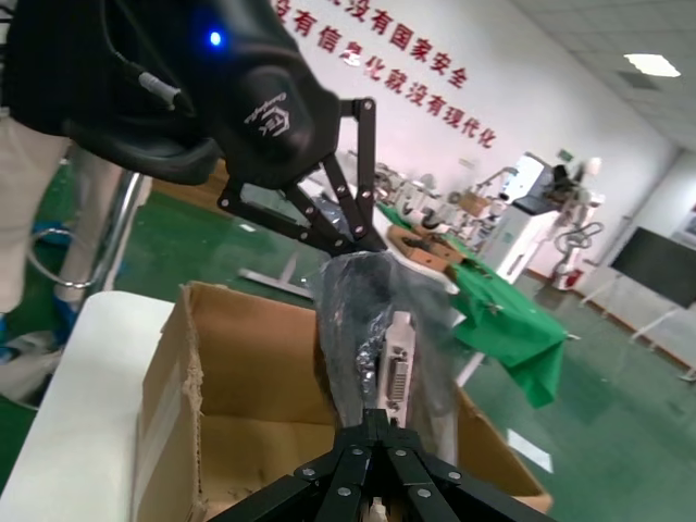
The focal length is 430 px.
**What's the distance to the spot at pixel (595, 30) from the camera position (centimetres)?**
592.8 centimetres

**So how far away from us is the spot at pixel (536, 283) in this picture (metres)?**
7.562 metres

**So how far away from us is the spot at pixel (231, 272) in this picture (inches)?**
96.8 inches

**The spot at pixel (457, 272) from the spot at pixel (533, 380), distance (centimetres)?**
61.3 centimetres

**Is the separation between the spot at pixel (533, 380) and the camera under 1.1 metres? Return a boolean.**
False

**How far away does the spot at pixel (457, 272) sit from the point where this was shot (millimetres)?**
1785 millimetres

